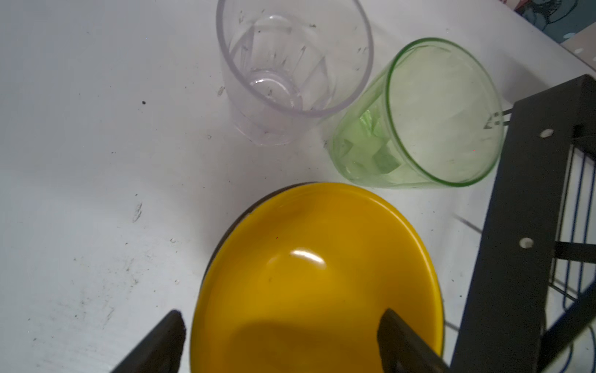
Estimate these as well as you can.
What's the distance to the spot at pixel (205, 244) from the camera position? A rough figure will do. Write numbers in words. One hundred eighty millimetres
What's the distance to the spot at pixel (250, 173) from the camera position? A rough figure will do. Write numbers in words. One hundred ninety-seven millimetres
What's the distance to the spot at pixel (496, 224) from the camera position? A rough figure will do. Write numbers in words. Two hundred twenty-three millimetres
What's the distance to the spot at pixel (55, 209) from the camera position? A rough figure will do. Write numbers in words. One hundred fifty-three millimetres
